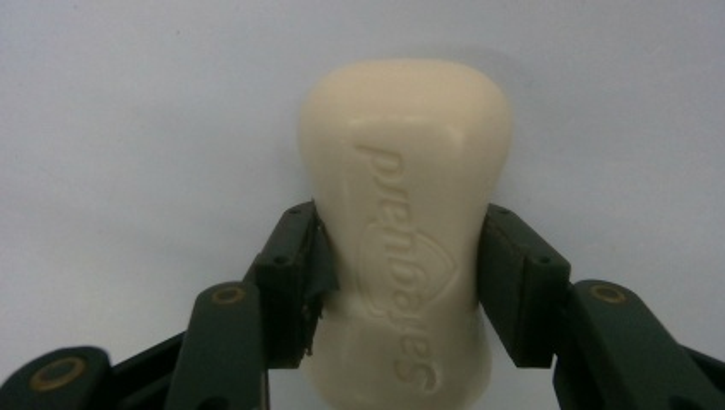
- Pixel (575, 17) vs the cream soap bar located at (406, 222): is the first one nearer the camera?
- Nope
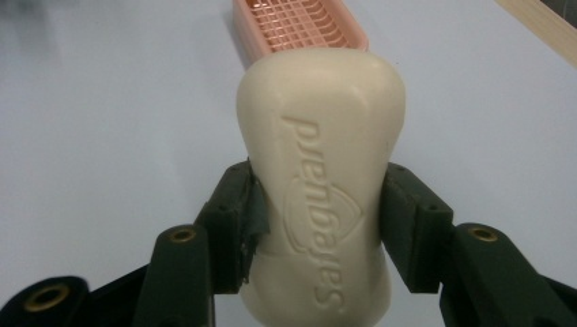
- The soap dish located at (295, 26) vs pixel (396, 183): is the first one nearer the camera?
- Nope
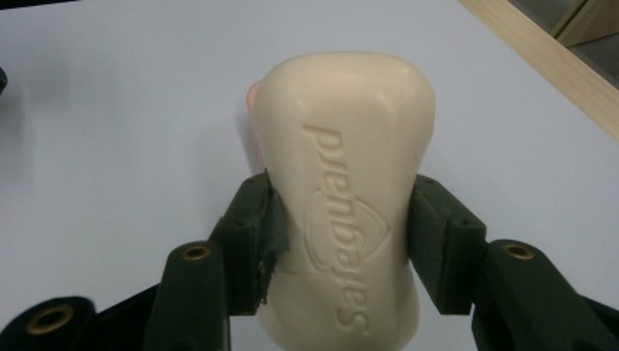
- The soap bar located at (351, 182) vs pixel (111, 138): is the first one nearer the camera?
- Yep
